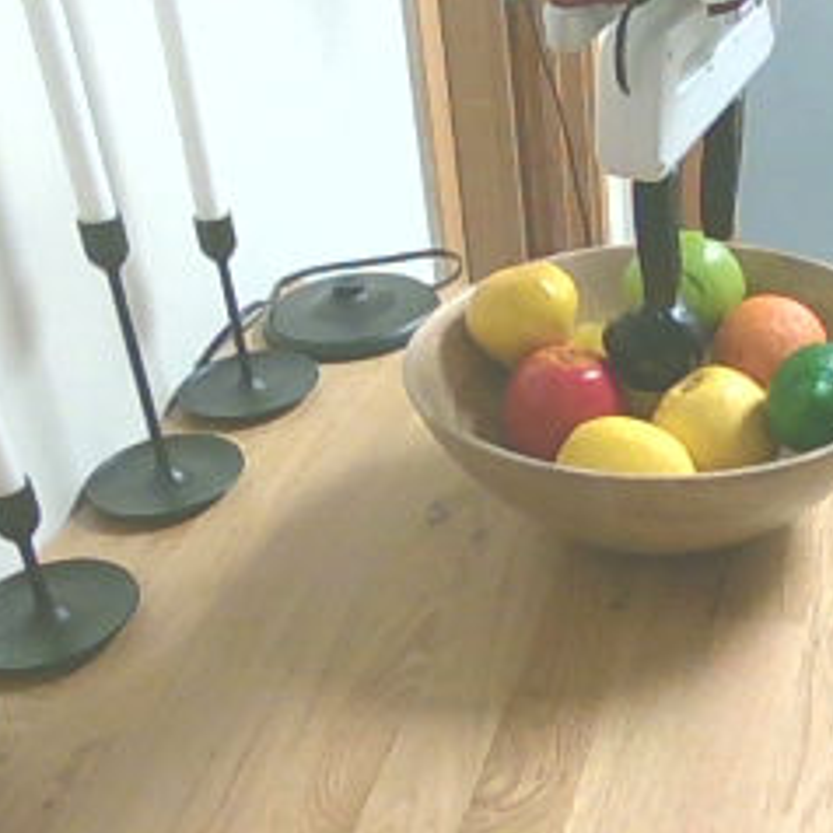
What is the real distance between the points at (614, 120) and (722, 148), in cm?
15.7
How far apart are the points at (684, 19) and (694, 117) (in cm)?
5.9
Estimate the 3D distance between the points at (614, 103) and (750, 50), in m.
0.145
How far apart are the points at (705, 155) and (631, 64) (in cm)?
17.6
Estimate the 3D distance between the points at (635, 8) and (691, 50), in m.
0.053
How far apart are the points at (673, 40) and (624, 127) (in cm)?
4.8
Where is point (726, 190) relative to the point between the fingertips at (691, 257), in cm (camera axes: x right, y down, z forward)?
2.2, -4.2, 1.2
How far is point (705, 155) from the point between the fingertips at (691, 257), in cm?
6.2
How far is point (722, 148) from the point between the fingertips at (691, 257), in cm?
6.7
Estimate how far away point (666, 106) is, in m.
0.678
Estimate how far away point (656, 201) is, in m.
0.746
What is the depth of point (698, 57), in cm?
71.4
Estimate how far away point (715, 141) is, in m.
0.823
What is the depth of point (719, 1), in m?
0.708
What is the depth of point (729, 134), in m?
0.816
